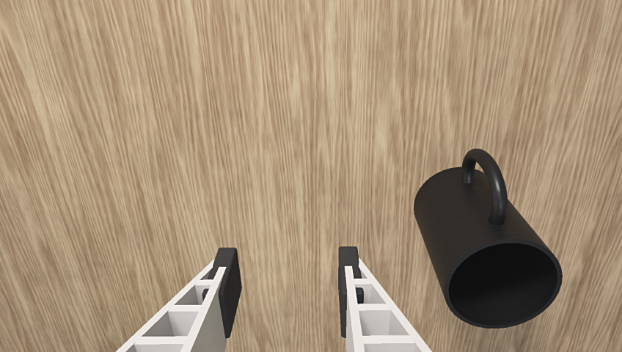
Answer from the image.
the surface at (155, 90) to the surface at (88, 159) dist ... 10 centimetres
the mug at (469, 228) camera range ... 27 centimetres
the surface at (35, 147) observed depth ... 36 centimetres
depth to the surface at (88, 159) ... 36 centimetres
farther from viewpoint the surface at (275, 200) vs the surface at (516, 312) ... the surface at (275, 200)
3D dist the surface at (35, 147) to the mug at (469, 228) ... 37 centimetres
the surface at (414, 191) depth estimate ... 36 centimetres
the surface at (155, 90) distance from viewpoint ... 33 centimetres
